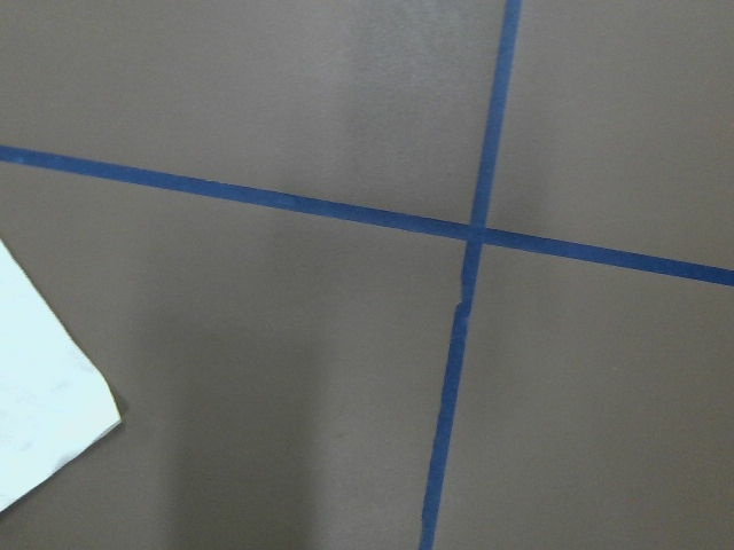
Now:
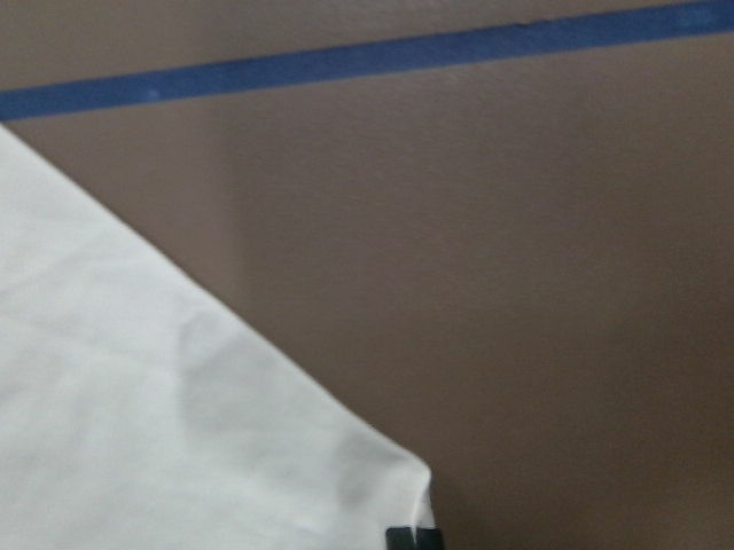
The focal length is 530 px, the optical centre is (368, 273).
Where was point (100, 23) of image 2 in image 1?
[4, 116]
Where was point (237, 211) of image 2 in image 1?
[48, 230]
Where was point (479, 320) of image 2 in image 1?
[151, 314]
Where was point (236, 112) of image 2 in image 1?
[61, 181]
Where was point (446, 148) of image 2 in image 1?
[157, 228]
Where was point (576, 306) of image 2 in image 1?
[197, 319]
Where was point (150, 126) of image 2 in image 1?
[16, 175]
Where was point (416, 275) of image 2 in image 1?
[127, 285]
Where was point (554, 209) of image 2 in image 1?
[200, 271]
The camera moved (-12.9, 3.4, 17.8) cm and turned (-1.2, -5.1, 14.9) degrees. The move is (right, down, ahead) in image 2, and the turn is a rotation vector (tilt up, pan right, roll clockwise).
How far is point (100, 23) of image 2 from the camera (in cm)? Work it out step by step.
Match in image 1: (4, 116)
Lens distortion: small
Without the rotation = (4, 116) rotated by (1.2, 5.1, -14.9) degrees = (40, 201)
Disparity in y = 201 - 23 = 178 px
Pixels from centre = 201 - 273 = -72 px
Depth = (focal length * move down - pixels from centre * move ahead) / disparity = (530 * 3.4 - (-72) * 17.8) / 178 = (1802 - (-1281.6)) / 178 = 3083.6 / 178 = 17.3 cm
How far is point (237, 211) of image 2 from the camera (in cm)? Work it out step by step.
Match in image 1: (48, 230)
Lens distortion: small
Without the rotation = (48, 230) rotated by (1.2, 5.1, -14.9) degrees = (107, 295)
Disparity in x = 107 - 237 = -130 px
Pixels from centre = 107 - 368 = -261 px
Depth = (focal length * move right - pixels from centre * move ahead) / disparity = (530 * (-12.9) - (-261) * 17.8) / (-130) = (-6837 - (-4645.8)) / (-130) = -2191.2 / (-130) = 16.9 cm
